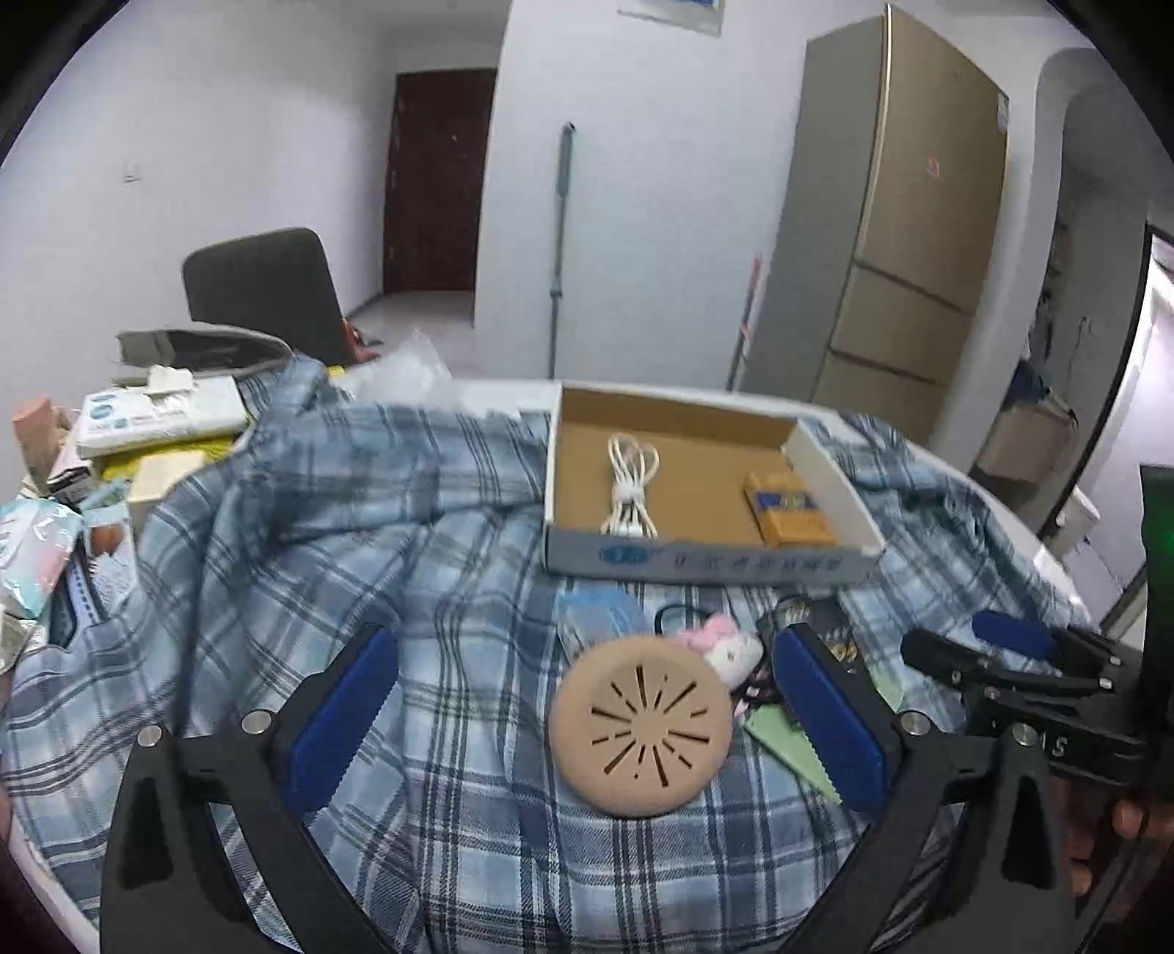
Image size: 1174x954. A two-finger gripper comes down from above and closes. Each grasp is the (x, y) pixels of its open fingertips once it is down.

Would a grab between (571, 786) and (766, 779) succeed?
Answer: No

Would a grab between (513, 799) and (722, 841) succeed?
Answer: No

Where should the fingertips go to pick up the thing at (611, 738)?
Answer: [[538, 713], [734, 735]]

